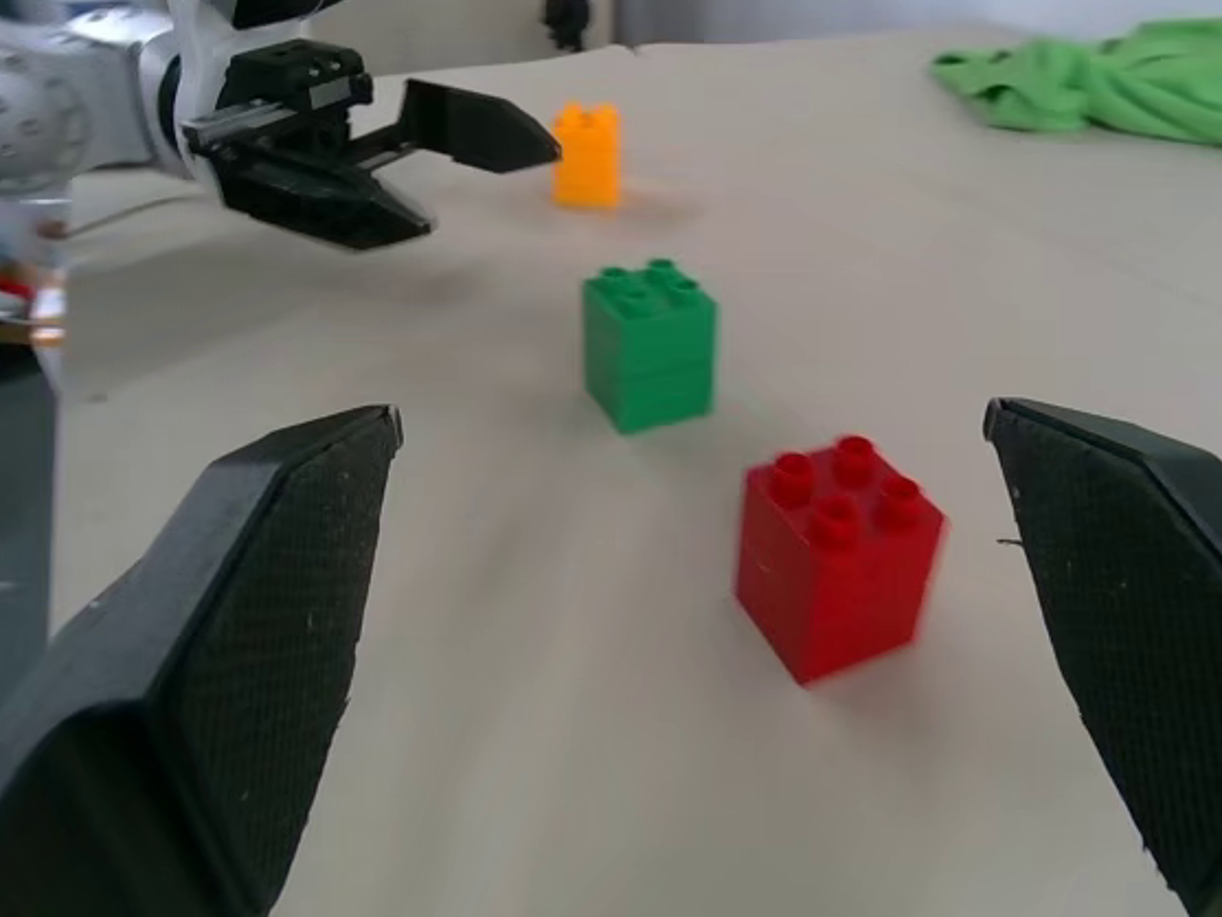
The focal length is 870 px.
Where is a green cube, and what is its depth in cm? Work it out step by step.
Location: (650, 343)
Edge pixels: (650, 262), (650, 428)
Size in the image = 428 - 262 = 166 px
Real size ~ 5.2 cm
Distance from the camera = focal length * real size / size in the image = 870 * 5.2 / 166 = 27.3 cm
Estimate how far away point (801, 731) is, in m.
0.177
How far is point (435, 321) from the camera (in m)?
0.327
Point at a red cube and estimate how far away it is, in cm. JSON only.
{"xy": [836, 556], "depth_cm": 17.0}
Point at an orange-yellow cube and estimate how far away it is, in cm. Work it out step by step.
Location: (584, 154)
Edge pixels: (585, 106), (585, 207)
Size in the image = 207 - 106 = 101 px
Real size ~ 4.9 cm
Distance from the camera = focal length * real size / size in the image = 870 * 4.9 / 101 = 42.2 cm
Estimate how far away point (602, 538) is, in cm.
22.7
